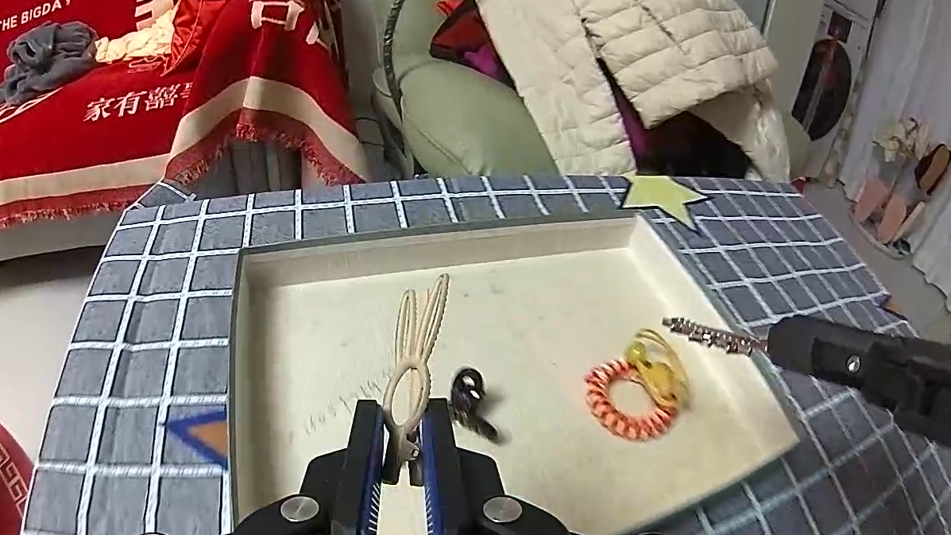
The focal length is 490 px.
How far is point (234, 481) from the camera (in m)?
0.185
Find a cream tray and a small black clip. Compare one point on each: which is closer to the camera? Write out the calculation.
Cream tray: at (653, 238), depth ≈ 32.9 cm
Small black clip: at (472, 397), depth ≈ 23.6 cm
Comparison: 23.6 < 32.9
Closer to the camera: small black clip
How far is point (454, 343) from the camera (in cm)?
28.5
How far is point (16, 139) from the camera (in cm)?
75.7
